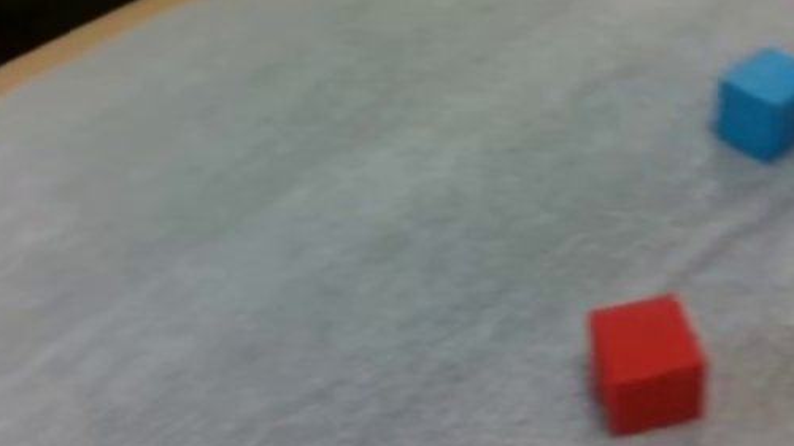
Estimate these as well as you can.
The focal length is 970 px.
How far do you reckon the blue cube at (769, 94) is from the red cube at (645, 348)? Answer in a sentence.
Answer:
The 3D distance between the blue cube at (769, 94) and the red cube at (645, 348) comes to 148 millimetres.
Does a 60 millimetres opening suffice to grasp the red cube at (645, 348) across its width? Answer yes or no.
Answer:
yes
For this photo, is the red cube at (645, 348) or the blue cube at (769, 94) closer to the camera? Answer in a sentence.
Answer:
Between the red cube at (645, 348) and the blue cube at (769, 94), the lens is nearest to the red cube.
